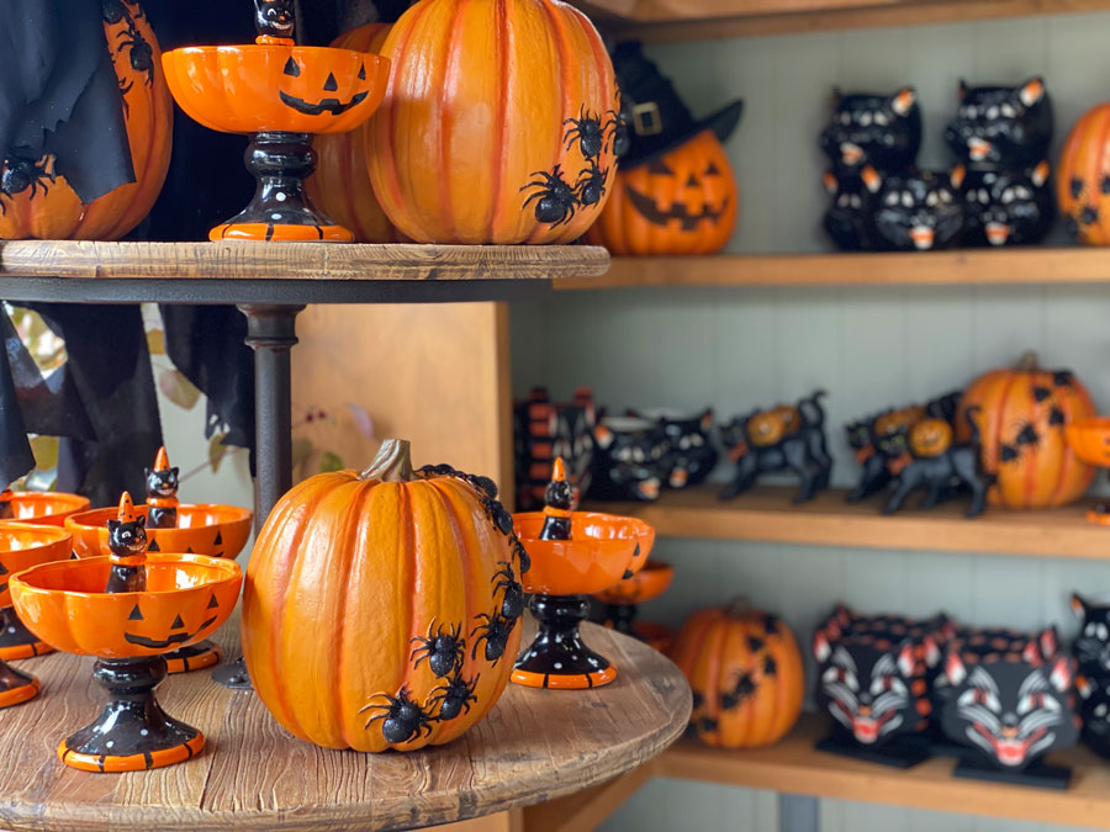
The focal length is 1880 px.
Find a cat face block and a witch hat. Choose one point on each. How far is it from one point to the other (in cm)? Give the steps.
Cat face block: at (1010, 708), depth: about 264.0 cm
Witch hat: at (659, 109), depth: about 272.8 cm
Difference across the image: about 98.5 cm
Depth difference = 272.8 - 264.0 = 8.8 cm
Straight-line distance = sqrt(difference across the image^2 + depth difference^2) = sqrt(98.5^2 + 8.8^2) = 98.9 cm
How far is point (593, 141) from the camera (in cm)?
156.7
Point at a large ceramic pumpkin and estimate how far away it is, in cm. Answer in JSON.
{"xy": [384, 605], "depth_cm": 146.7}
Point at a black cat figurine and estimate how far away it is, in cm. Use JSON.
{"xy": [780, 446], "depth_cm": 281.9}
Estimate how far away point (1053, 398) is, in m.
2.666
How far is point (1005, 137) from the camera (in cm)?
266.2
